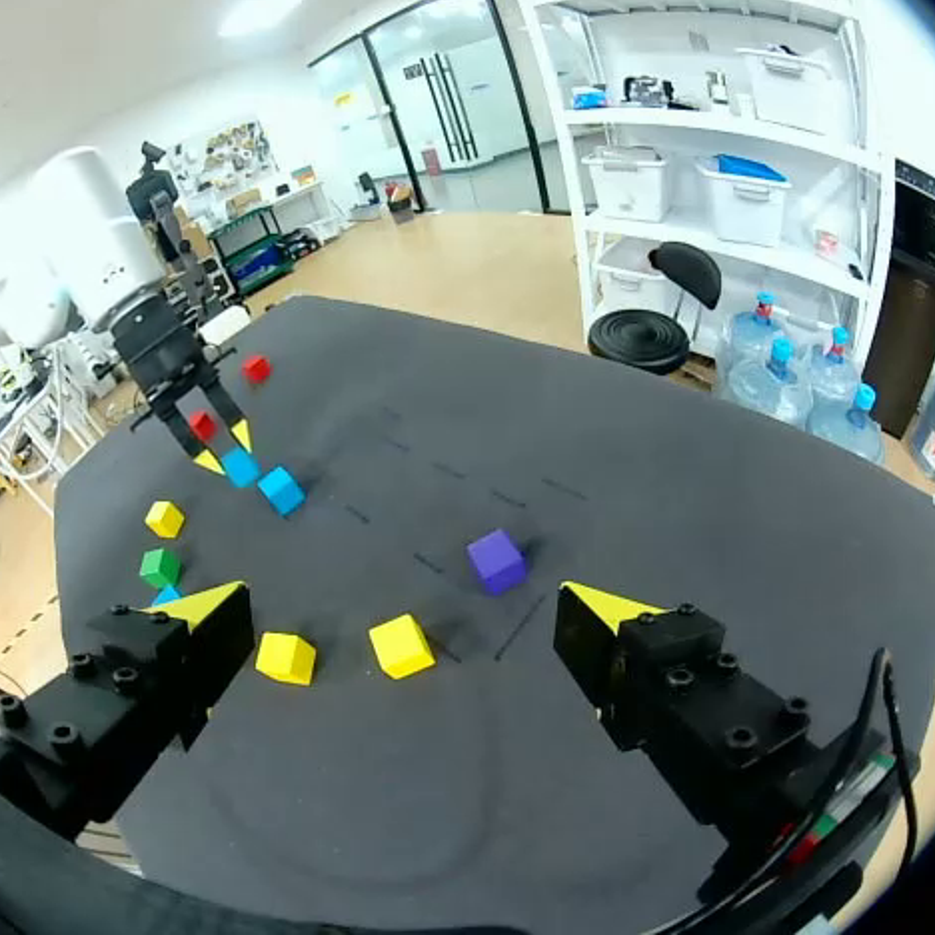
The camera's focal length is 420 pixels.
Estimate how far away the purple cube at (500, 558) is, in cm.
28.0
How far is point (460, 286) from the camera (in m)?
2.549
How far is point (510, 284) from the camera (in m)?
2.411
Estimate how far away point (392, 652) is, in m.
0.243
